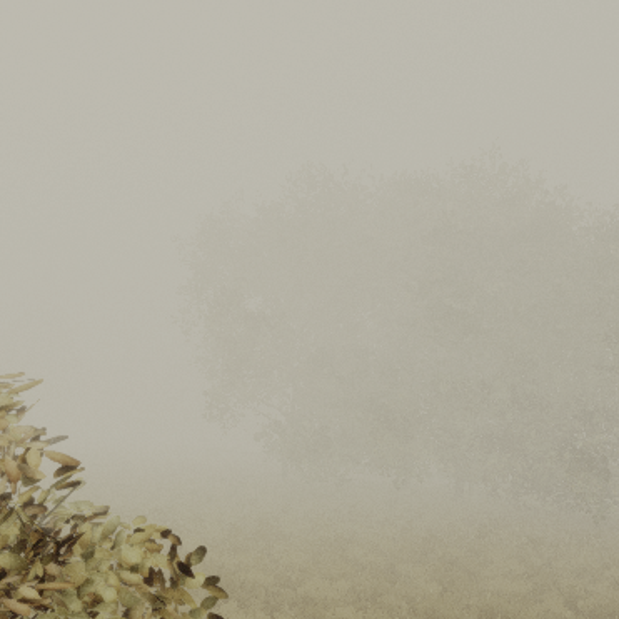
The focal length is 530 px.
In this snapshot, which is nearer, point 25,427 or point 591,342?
point 25,427

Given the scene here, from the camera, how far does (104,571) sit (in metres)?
2.84

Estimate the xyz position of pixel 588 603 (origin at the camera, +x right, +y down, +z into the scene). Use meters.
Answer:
(5.17, 5.51, 9.92)

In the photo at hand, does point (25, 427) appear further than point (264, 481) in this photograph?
No

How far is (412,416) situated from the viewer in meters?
24.0

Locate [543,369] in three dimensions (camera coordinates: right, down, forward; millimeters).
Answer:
(10513, 2911, 25499)

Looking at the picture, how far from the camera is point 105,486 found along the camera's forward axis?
22757 mm

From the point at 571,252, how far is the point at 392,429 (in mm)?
10512

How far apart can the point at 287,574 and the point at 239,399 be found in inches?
863

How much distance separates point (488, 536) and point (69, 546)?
15.3m

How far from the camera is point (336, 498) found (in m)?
24.0

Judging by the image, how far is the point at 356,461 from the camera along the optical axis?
26.4 meters

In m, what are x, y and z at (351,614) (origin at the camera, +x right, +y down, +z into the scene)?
(0.66, 4.82, 7.97)

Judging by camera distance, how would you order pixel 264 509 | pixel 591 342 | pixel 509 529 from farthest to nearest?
pixel 591 342 → pixel 264 509 → pixel 509 529

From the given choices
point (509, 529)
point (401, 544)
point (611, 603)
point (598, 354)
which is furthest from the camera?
point (598, 354)

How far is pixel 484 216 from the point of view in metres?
27.0

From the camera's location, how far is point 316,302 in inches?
1251

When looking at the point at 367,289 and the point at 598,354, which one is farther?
the point at 367,289

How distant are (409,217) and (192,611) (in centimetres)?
2624

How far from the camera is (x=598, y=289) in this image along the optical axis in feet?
74.7

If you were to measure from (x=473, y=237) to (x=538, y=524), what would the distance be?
38.0 ft

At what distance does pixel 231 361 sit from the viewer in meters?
28.3
